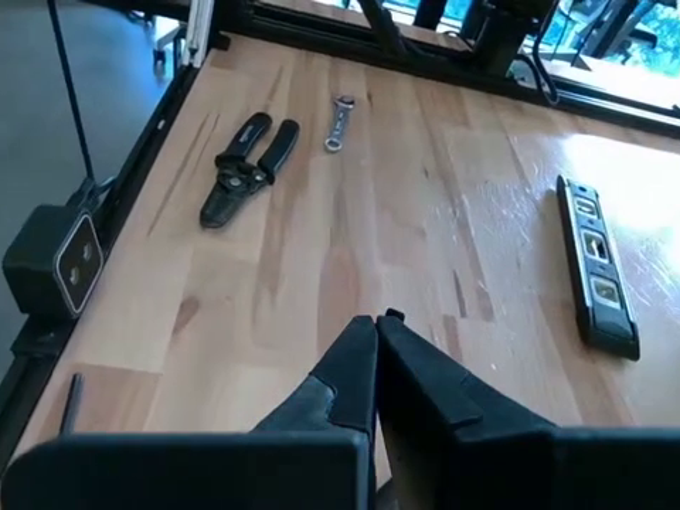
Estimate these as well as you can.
distance camera to point x=247, y=378: 26.2 cm.
dist point x=303, y=415 to point x=554, y=121: 65.7 cm.
farther of point x=550, y=176 and point x=421, y=374: Point x=550, y=176.
point x=190, y=421 depth (from camera): 23.8 cm.
